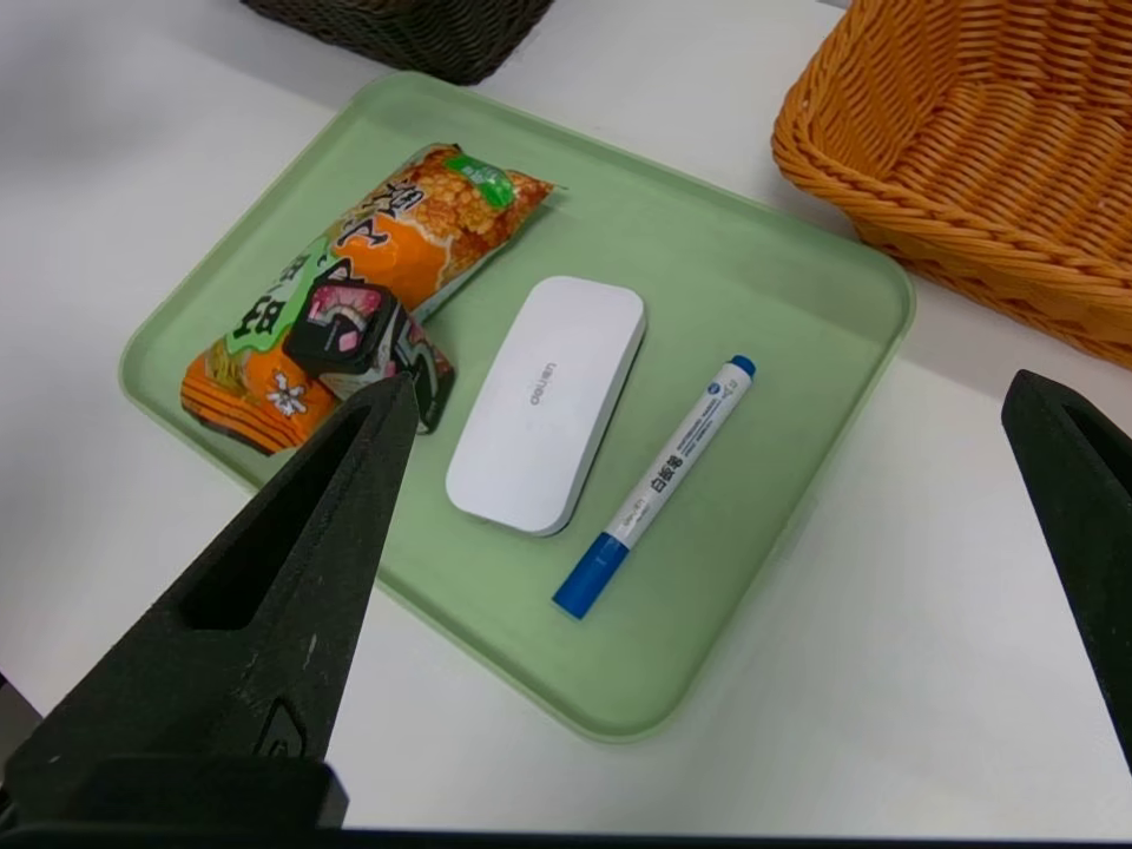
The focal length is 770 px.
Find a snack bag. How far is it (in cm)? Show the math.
Position in the image: (402, 249)
Edges: (258, 449), (530, 177)
Span in pixels = √((530 - 258)² + (449 - 177)²) = 385 px
True span ≈ 19.2 cm
Depth = focal length × true span / span in pixels = 770 × 19.2 / 385 = 38.4 cm
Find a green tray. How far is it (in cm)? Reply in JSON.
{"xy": [758, 287], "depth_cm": 39.9}
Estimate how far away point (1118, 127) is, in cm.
39.1
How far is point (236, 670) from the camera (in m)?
0.066
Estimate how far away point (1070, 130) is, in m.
0.395
